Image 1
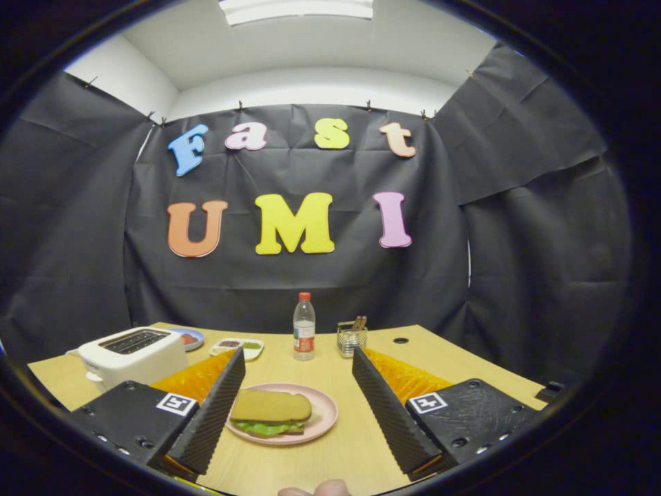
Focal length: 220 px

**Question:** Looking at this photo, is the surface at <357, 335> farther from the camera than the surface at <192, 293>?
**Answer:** No

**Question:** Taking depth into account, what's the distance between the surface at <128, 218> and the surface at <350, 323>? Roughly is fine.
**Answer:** 48in

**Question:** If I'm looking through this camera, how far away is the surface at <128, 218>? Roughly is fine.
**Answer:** 31in

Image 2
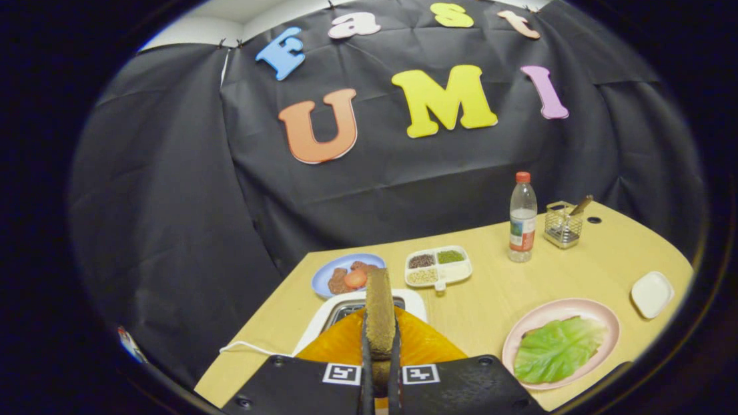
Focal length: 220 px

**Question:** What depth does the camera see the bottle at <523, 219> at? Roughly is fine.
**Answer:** 15in

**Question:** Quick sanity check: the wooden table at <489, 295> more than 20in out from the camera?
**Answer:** No

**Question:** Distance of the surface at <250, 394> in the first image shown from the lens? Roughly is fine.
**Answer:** 11in

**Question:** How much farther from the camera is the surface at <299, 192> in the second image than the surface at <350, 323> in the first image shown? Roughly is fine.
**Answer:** 8in

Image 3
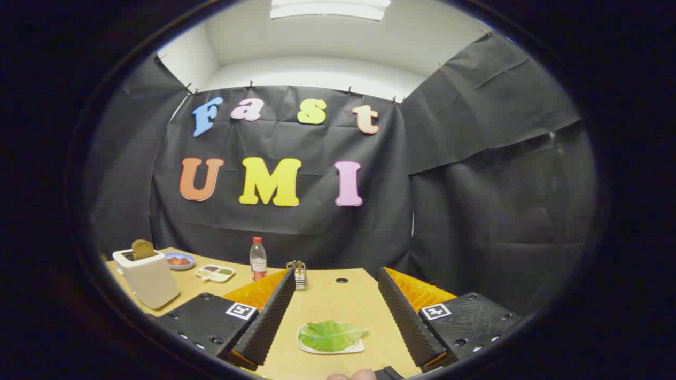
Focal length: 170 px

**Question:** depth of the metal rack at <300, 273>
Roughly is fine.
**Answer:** 21in

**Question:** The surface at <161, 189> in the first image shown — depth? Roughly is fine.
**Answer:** 36in

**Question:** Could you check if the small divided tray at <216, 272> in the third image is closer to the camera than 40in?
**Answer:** Yes

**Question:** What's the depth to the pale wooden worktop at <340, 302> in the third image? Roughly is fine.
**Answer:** 17in

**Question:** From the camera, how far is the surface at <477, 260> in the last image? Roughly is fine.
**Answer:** 20in

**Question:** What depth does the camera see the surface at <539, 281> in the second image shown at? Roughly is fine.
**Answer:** 12in

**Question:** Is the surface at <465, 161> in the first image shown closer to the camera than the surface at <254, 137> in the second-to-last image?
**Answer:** No

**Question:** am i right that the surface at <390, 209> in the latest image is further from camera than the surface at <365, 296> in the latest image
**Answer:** Yes

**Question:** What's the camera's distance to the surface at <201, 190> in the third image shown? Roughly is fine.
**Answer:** 33in

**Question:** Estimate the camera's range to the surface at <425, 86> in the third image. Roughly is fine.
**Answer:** 35in

